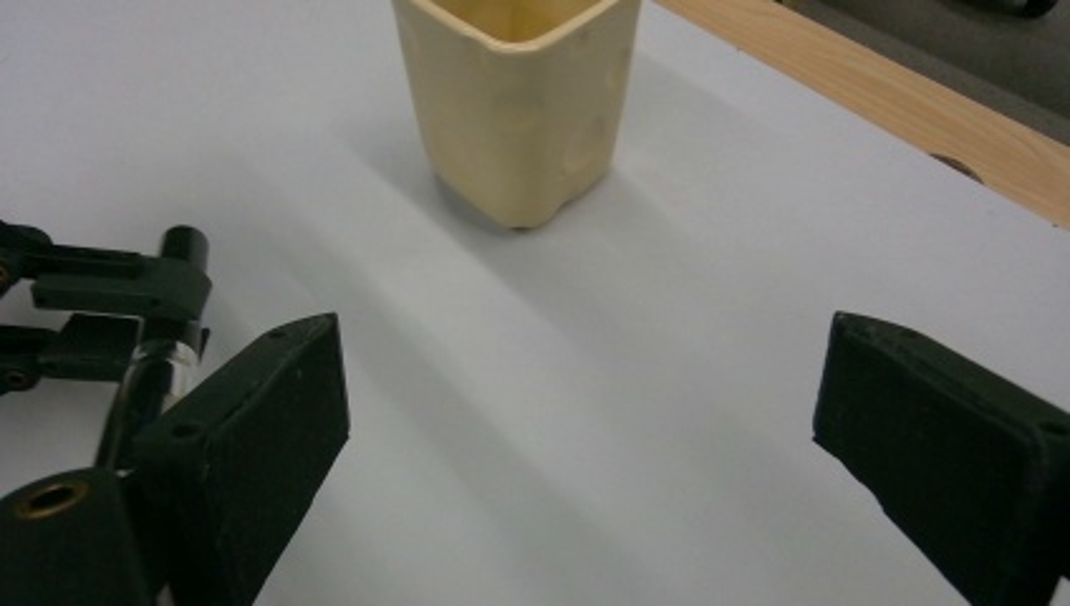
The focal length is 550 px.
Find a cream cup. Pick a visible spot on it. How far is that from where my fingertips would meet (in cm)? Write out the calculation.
Where the fingertips would meet: pixel (577, 334), depth ≈ 11.2 cm
Cream cup: pixel (516, 104), depth ≈ 20.8 cm
Forward = object depth - fingertip depth = 20.8 - 11.2 = 9.6 cm
Right of the fingertips ≈ -1.6 cm
Down from the fingertips ≈ -8.1 cm
Straight-line distance = √(forward² + right² + down²) = √(9.6² + (-1.6)² + (-8.1)²) = 12.7 cm
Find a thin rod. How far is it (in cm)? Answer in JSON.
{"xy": [135, 390], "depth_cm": 15.5}
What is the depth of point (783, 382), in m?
0.24
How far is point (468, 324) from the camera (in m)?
0.26
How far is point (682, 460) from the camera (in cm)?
22.6
